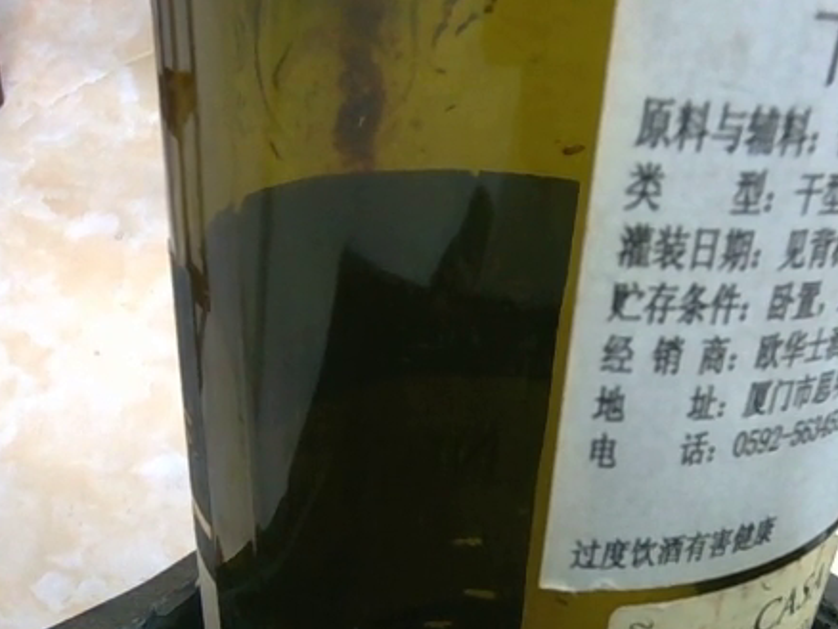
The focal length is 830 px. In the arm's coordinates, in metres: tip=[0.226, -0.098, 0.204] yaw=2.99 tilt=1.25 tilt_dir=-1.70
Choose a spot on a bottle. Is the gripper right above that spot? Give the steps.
Bottle: at (561, 197)
Where the gripper would land: (493, 543)
Error right in the picture ≈ 0.011 m
Error up in the picture ≈ -0.001 m
Picture right, in the arm's axes = (cos(yaw), sin(yaw)) = (cos(2.99), sin(2.99)) = (-0.989, 0.151)
Picture up, in the arm's axes = (-sin(yaw), cos(yaw)) = (-0.151, -0.989)
Move = error right × picture right + error up × picture up = 0.011 × (-0.989, 0.151) + (-0.001) × (-0.151, -0.989) = (-0.011, 0.003) m
Target = tip + move = (0.226, -0.098) + (-0.011, 0.003) = (0.215, -0.095) m
Distance to move = √((-0.011)² + 0.003²) = 0.011 m
Lined up (within 0.02 m)? 0.011 < 0.02, so yes
